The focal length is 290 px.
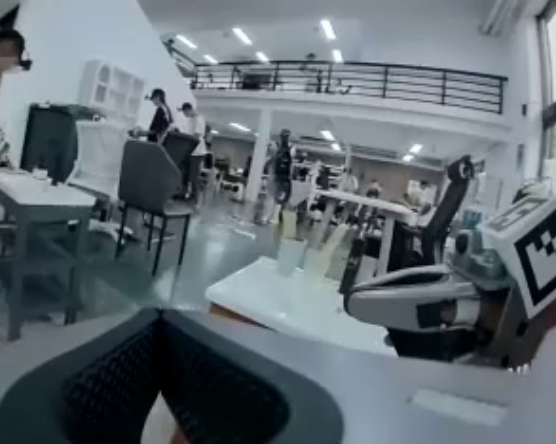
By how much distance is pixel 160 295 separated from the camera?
1.52m

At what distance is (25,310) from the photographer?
1.02 metres

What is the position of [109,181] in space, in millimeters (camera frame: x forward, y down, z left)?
(1637, -253, 1086)

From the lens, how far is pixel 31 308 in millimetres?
1046

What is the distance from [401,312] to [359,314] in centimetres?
3.5

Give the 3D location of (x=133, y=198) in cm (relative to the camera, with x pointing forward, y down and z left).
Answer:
(155.7, -12.9, 84.4)

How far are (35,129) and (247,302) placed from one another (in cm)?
236.7

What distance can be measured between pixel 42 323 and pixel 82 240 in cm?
58.2

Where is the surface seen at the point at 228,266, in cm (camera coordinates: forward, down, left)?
(232.5, 36.3, 38.0)

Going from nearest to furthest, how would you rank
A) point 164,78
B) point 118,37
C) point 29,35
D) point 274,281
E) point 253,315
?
point 253,315 < point 274,281 < point 29,35 < point 118,37 < point 164,78

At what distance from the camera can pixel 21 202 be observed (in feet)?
2.72

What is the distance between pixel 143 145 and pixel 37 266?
0.87m

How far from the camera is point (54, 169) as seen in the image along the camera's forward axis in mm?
1792

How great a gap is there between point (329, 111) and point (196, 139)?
456.4cm

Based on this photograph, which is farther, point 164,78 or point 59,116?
point 164,78

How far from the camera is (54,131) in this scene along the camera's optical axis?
1.74 m

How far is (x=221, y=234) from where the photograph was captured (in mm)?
3261

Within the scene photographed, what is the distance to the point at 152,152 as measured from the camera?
1.44 meters

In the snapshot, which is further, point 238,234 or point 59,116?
point 238,234

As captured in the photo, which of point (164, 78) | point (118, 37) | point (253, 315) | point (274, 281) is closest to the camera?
point (253, 315)

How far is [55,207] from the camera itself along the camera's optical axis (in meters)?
0.97

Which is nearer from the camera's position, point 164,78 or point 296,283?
point 296,283

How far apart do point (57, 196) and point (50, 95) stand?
2178 millimetres
